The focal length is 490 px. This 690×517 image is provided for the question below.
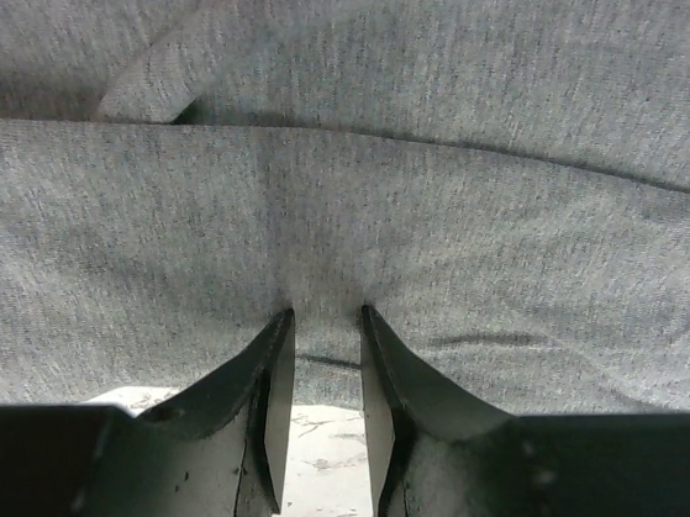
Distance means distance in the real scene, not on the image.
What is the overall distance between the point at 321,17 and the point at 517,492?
0.304ft

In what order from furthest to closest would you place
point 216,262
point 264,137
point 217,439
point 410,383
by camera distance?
point 216,262, point 264,137, point 410,383, point 217,439

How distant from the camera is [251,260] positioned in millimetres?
132

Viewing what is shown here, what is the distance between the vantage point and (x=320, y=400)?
17.2 centimetres

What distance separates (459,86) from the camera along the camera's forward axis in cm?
10.8

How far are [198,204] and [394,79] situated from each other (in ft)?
0.18

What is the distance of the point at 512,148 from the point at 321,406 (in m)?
0.12

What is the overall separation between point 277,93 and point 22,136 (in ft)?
0.19

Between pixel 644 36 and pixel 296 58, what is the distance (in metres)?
0.07

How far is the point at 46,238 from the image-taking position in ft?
0.40

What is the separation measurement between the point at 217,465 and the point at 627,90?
11.4cm

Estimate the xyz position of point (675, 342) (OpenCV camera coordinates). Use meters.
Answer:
(0.101, 0.026, 0.148)

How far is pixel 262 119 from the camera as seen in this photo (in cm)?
11.2

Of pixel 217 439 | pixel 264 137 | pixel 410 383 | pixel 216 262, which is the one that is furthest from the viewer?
pixel 216 262

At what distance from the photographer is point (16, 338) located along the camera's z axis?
5.67 inches

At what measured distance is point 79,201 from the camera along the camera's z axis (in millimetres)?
117

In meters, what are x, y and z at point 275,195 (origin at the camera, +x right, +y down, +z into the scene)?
(-0.017, -0.016, 0.120)

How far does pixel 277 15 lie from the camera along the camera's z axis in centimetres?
9.6

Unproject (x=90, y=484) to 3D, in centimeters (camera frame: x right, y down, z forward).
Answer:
(-1.7, 1.5, 3.2)

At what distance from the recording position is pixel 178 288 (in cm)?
13.5

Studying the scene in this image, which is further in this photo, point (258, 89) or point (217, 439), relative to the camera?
point (258, 89)

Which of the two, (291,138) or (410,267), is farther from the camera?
(410,267)
